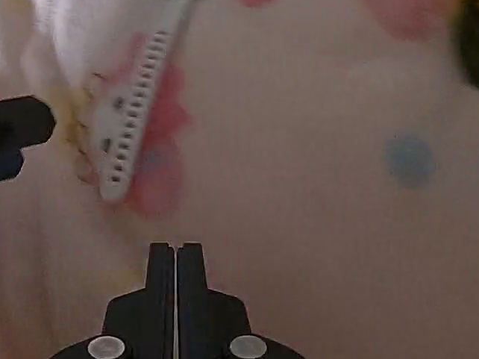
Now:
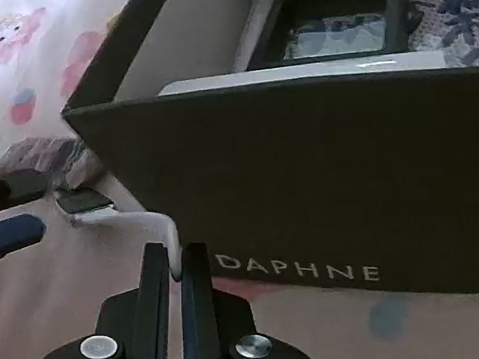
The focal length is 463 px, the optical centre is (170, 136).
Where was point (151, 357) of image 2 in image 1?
on the gripper
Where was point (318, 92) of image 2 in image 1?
moved
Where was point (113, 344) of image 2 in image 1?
on the gripper
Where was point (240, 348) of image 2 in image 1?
on the gripper
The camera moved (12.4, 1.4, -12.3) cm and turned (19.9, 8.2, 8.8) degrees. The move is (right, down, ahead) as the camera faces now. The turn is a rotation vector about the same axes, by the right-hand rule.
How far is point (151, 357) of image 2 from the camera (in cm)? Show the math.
In image 1: it moves with the camera, so can't triangulate
Depth ≈ 8.0 cm
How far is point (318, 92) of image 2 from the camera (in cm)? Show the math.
In image 1: it moved, so can't triangulate
Depth ≈ 10.0 cm
